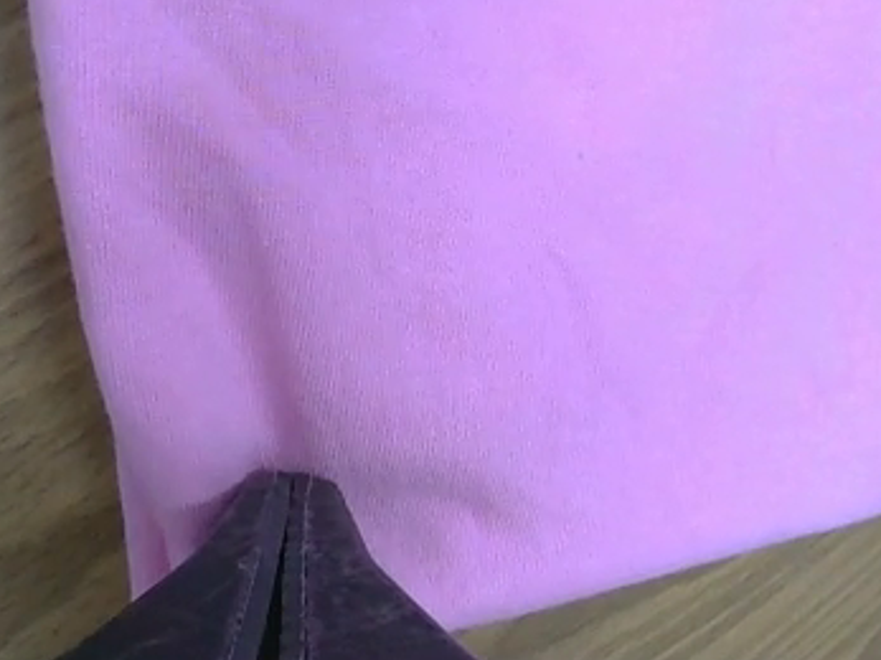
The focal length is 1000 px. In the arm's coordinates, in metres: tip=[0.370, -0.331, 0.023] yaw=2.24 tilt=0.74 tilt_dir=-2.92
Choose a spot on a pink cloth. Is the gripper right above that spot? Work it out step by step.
Pink cloth: pixel (605, 143)
Going straight down, the gripper lands at: (289, 489)
Error right in the image ~ 0.048 m
Error up in the image ~ 0.051 m
Image right, in the arm's axes = (cos(yaw), sin(yaw)) = (cos(2.24), sin(2.24)) = (-0.620, 0.784)
Image up, in the arm's axes = (-sin(yaw), cos(yaw)) = (-0.784, -0.620)
Move = error right * image right + error up * image up = 0.048 * (-0.620, 0.784) + 0.051 * (-0.784, -0.620) = (-0.070, 0.006) m
Target = tip + move = (0.370, -0.331) + (-0.070, 0.006) = (0.300, -0.325) m
Distance to move = sqrt((-0.070)**2 + 0.006**2) = 0.070 m
Lined up (within 0.02 m)? 0.070 >= 0.02, so no
